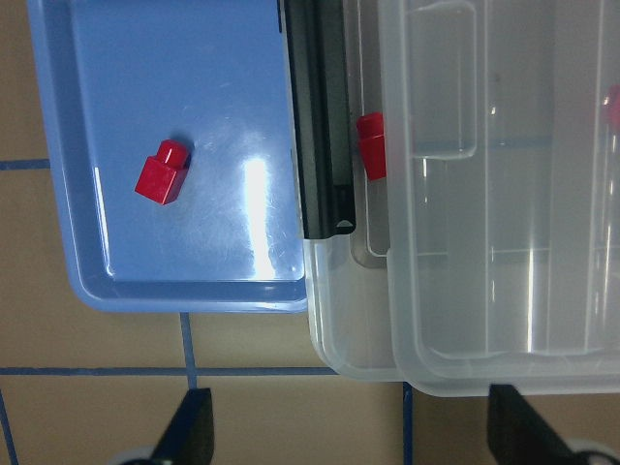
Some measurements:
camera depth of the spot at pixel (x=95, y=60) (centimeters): 43
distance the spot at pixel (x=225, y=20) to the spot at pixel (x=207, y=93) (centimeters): 7
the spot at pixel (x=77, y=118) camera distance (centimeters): 44
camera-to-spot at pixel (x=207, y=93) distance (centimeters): 43
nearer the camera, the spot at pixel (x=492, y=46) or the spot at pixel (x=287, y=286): spot at pixel (x=492, y=46)
